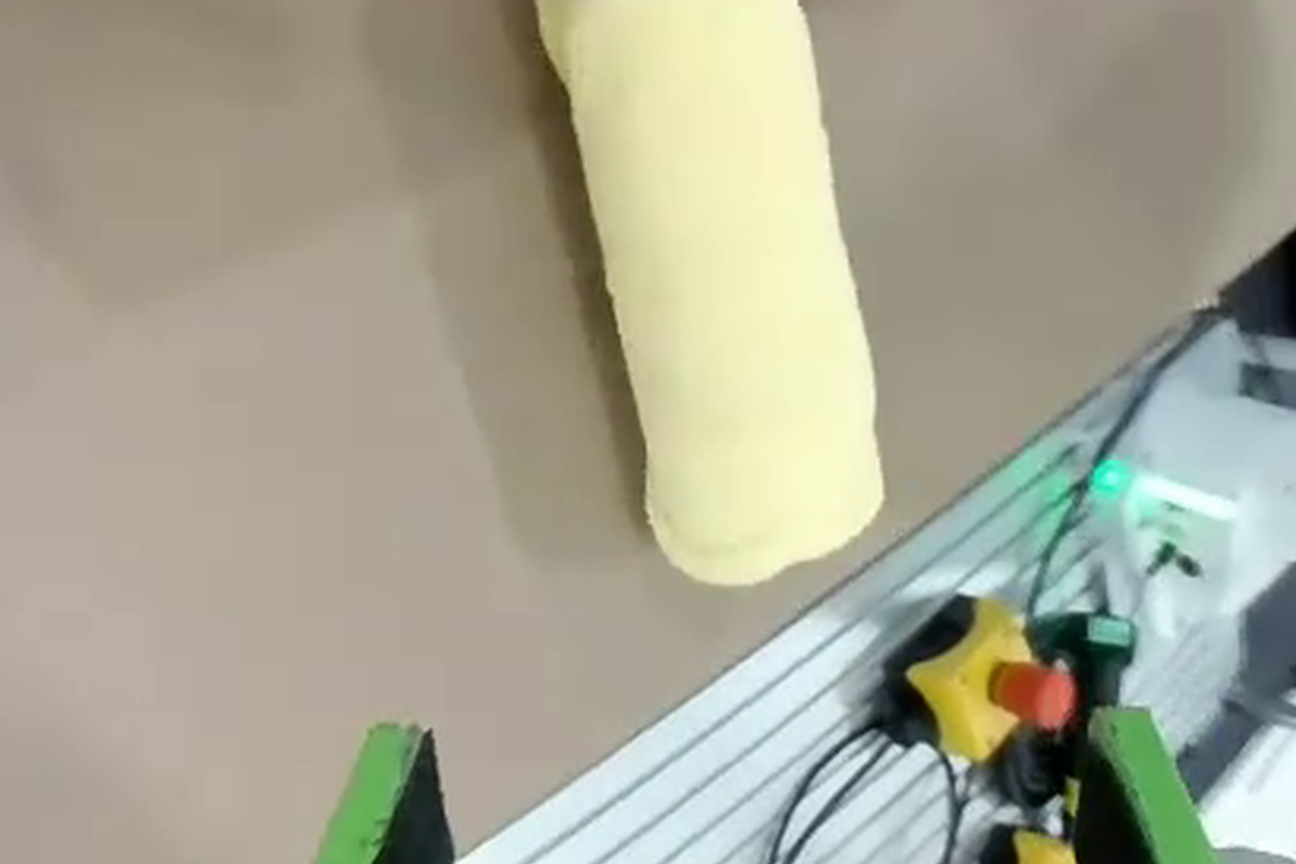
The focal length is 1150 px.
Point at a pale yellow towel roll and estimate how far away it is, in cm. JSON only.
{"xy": [673, 29], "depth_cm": 30.4}
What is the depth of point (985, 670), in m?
0.698
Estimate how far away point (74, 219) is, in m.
0.264
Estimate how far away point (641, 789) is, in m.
0.613
